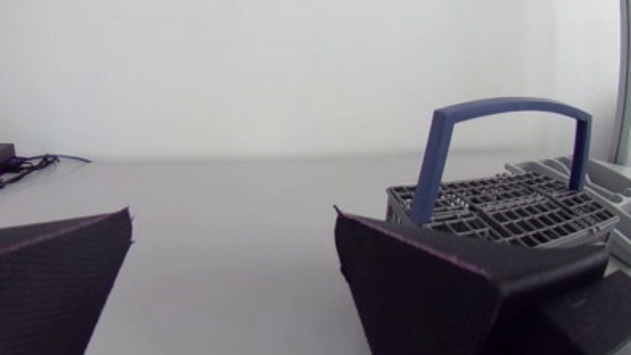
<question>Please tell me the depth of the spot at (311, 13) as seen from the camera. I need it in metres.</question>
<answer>0.727 m from the camera.</answer>
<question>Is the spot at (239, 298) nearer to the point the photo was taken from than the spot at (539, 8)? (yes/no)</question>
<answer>Yes</answer>
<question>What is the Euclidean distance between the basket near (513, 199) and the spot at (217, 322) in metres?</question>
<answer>They're about 0.304 m apart.</answer>
